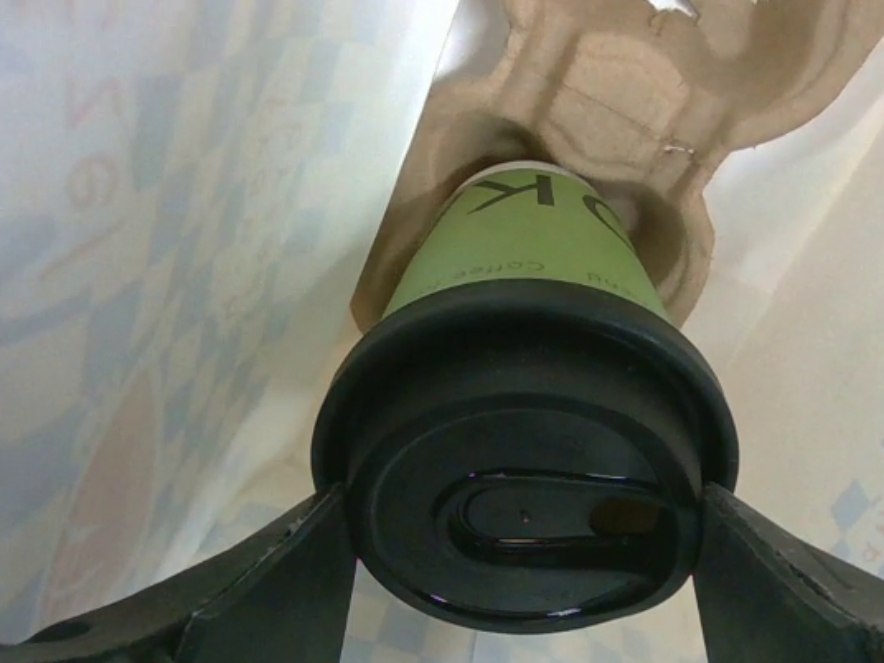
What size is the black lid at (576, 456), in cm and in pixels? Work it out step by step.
Physical size ≈ 8.5 cm
Opposite edges: (314, 456), (734, 456)
Apparent size = 734 − 314 = 420 px
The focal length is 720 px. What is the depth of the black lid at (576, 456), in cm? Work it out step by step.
Distance = focal length × physical size / apparent size = 720 × 8.5 / 420 = 14.6 cm
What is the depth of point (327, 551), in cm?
12.4
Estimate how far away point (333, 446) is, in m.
0.144
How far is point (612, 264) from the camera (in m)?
0.150
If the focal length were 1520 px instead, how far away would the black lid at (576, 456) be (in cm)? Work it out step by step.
Distance = focal length × physical size / apparent size = 1520 × 8.5 / 420 = 30.8 cm
